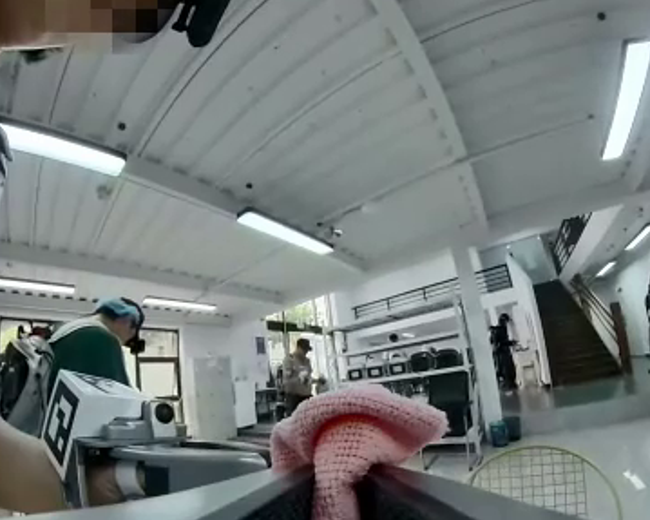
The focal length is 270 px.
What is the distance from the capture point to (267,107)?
1843 mm

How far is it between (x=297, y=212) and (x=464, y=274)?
2241 millimetres

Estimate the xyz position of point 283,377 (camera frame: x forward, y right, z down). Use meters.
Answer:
(3.239, -0.549, 1.474)

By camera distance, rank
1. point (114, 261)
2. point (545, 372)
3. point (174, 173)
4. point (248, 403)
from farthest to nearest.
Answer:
1. point (248, 403)
2. point (545, 372)
3. point (114, 261)
4. point (174, 173)

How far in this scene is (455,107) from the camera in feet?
6.359

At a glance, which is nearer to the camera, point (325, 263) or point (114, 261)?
point (114, 261)

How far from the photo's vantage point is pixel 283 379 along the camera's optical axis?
10.574 ft

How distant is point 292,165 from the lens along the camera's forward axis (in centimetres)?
237.2

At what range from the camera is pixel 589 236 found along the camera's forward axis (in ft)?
12.430

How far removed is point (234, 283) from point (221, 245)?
1.265 m

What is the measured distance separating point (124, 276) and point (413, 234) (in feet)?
12.605

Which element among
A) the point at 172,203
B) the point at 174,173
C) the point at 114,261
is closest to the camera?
the point at 174,173

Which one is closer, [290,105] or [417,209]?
[290,105]

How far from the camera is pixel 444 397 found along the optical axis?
252.2cm

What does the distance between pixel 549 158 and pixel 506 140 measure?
65.6cm

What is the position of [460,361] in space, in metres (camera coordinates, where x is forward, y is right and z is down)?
(2.794, 1.585, 1.118)

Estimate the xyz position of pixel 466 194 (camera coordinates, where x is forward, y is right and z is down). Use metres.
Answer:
(2.914, 1.551, -0.784)

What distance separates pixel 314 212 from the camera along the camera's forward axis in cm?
303.8

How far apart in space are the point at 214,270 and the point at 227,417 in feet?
10.054

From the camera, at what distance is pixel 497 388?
8.941 ft

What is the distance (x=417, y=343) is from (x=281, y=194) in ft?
7.553

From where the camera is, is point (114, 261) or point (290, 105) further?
point (114, 261)

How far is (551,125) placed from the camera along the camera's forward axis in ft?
6.432
